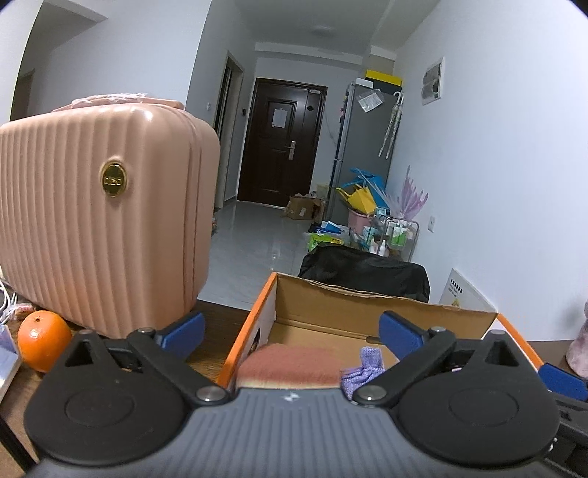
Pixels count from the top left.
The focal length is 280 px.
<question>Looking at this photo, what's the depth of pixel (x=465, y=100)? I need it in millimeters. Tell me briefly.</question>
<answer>The camera sees pixel (x=465, y=100) at a depth of 1167 mm.</answer>
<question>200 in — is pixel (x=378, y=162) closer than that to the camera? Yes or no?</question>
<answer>Yes</answer>
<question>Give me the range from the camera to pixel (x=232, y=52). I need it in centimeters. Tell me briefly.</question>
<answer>The camera sees pixel (x=232, y=52) at a depth of 273.1 cm.</answer>
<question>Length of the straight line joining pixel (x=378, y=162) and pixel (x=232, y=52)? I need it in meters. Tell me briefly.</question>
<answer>A straight line from pixel (x=378, y=162) to pixel (x=232, y=52) would be 2.240 m long.</answer>
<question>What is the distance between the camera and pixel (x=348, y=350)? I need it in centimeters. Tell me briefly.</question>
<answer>The distance between the lens and pixel (x=348, y=350) is 31.3 cm.</answer>
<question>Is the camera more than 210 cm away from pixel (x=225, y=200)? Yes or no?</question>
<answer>Yes</answer>
